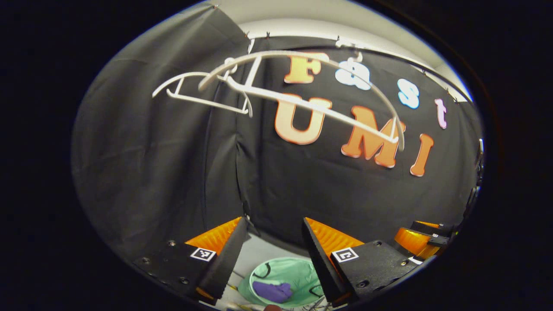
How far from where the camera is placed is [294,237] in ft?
2.881

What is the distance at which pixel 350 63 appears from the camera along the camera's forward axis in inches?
22.21

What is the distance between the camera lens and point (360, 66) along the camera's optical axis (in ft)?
1.787

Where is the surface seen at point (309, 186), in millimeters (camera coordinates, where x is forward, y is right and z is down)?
(809, 202, 202)

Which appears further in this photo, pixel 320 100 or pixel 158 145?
pixel 320 100

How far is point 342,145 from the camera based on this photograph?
2.294 feet

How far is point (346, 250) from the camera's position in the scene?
6.3 cm

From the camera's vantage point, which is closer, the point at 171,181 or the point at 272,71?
the point at 171,181

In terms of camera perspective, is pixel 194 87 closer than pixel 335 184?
Yes

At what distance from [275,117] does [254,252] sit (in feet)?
3.523

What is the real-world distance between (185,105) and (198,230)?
818mm

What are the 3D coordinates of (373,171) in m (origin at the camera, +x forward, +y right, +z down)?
(0.650, 0.565, 0.095)

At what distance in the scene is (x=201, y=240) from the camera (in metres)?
0.082

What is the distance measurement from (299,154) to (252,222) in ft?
2.475

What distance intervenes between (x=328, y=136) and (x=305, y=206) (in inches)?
20.24

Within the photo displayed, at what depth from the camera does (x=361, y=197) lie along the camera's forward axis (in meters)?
0.693

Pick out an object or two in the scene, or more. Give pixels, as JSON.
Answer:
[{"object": "purple garment", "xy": [272, 291]}, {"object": "round green hamper", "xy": [290, 273]}]

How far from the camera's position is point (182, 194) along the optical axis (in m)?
0.556
